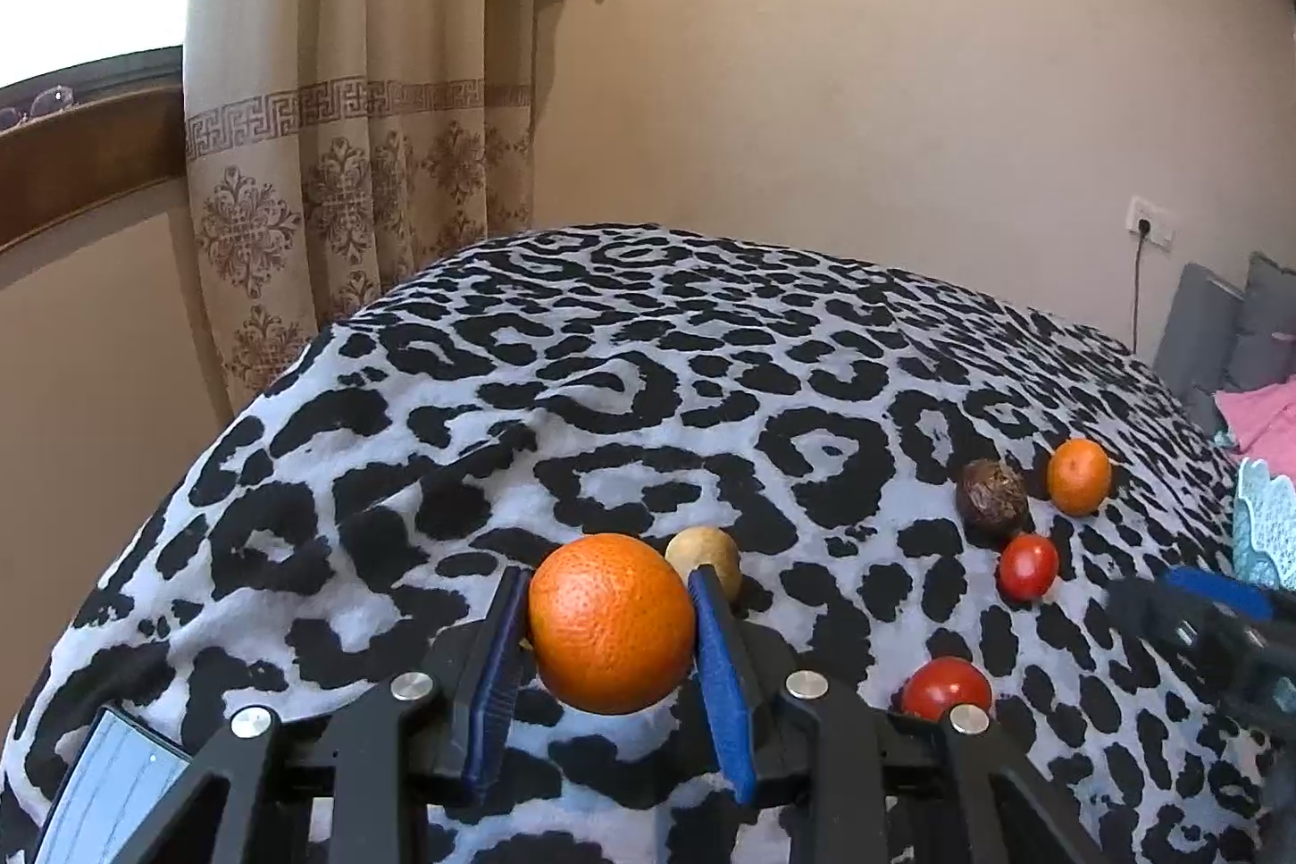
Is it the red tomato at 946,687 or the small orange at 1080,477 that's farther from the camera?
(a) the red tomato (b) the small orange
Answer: b
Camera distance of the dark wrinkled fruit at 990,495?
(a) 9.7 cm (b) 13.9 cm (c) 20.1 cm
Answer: c
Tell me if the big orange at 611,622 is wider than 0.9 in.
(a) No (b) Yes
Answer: b
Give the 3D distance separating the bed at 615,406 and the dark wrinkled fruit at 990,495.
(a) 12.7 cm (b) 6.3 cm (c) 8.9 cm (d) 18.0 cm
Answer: d
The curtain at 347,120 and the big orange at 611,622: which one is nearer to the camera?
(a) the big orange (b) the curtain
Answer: a
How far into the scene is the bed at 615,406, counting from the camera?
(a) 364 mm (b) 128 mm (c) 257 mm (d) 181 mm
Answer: c
